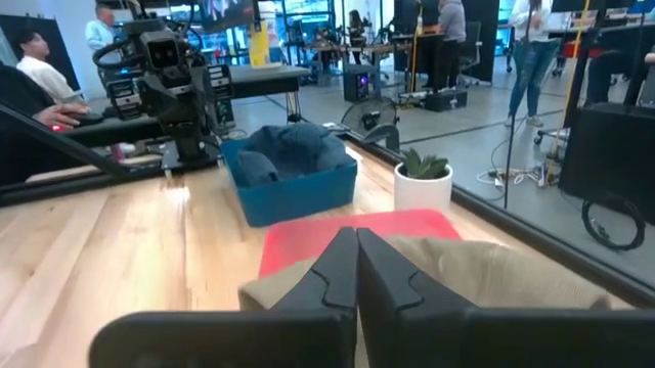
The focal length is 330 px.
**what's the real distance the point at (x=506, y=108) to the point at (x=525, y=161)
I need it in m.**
1.778 m

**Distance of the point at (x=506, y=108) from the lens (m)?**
4.177 m

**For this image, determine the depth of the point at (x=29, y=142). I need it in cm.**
71.0 cm

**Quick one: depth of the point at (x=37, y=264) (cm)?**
43.3 cm

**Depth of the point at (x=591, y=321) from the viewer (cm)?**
3.5 cm

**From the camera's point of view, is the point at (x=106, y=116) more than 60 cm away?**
yes

